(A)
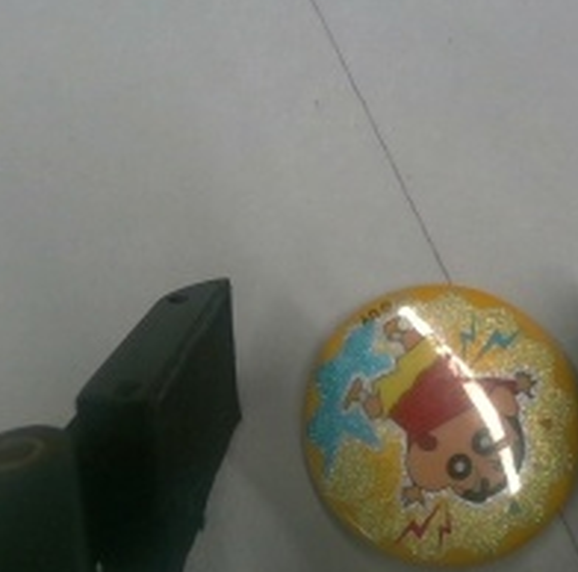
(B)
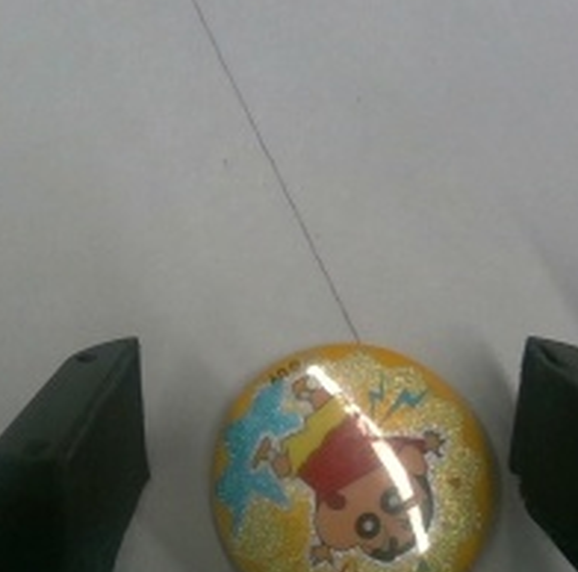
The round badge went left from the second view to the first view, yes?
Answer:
no
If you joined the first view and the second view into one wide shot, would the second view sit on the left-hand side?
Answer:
no
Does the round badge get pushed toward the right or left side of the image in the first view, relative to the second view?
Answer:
right
